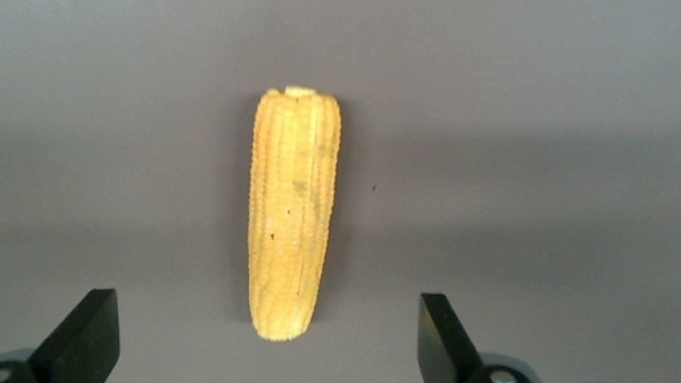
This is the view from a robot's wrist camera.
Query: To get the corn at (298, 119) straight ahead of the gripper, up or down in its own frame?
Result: up
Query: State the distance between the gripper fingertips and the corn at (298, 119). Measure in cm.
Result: 13.5
